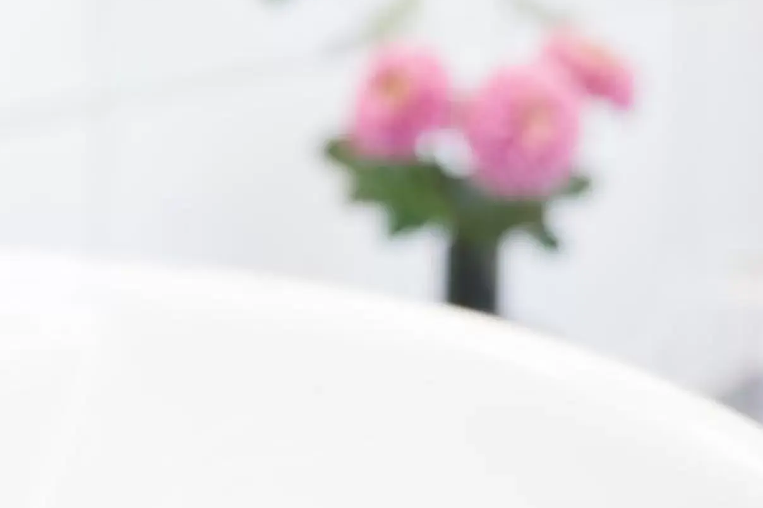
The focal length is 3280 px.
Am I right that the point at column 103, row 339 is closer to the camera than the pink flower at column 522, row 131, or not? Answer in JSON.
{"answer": true}

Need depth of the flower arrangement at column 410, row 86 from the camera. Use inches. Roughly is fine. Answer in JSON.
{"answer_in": 47}

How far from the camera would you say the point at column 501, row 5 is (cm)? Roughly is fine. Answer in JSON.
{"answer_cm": 140}

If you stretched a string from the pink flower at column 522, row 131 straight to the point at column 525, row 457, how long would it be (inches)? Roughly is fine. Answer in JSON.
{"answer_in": 11}

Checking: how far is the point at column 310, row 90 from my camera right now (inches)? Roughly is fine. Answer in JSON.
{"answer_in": 51}

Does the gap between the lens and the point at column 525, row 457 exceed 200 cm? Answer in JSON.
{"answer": false}

